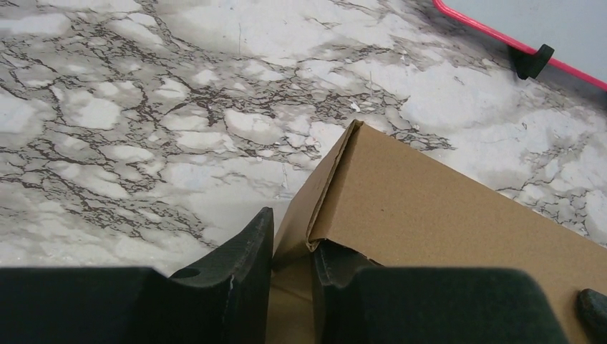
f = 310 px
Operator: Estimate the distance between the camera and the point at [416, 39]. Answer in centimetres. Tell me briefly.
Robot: Looks like 30.3 cm.
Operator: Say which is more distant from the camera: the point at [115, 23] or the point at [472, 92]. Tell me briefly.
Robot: The point at [472, 92] is further away.
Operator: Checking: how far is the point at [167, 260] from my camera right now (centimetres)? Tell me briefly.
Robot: Roughly 15.9 cm from the viewpoint.
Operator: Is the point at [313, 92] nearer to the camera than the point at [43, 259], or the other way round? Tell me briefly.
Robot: The closer one is the point at [43, 259].
